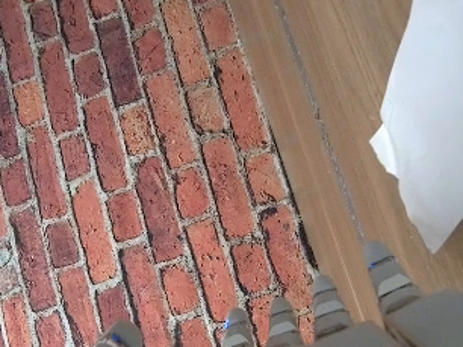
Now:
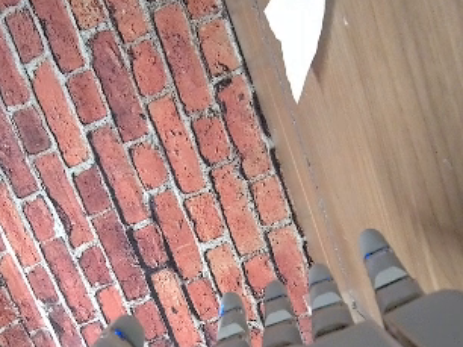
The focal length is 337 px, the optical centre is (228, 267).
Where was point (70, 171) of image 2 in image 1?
[94, 288]
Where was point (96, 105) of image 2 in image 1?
[132, 223]
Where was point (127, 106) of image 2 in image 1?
[165, 227]
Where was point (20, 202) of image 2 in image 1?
[34, 316]
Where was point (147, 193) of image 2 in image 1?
[174, 318]
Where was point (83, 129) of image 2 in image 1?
[116, 246]
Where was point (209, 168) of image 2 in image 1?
[246, 298]
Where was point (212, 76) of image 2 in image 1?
[257, 204]
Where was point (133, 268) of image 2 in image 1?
out of view
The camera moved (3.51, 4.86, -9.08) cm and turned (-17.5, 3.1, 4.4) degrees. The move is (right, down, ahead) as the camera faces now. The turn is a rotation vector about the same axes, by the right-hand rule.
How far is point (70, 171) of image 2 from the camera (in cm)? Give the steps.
In image 1: (94, 288)
Lens distortion: small, but non-square pixels can throw off triangulation
Depth by eye ~ 69.9 cm
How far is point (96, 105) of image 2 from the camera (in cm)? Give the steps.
In image 1: (132, 223)
Lens distortion: small, but non-square pixels can throw off triangulation
Depth by eye ~ 66.4 cm
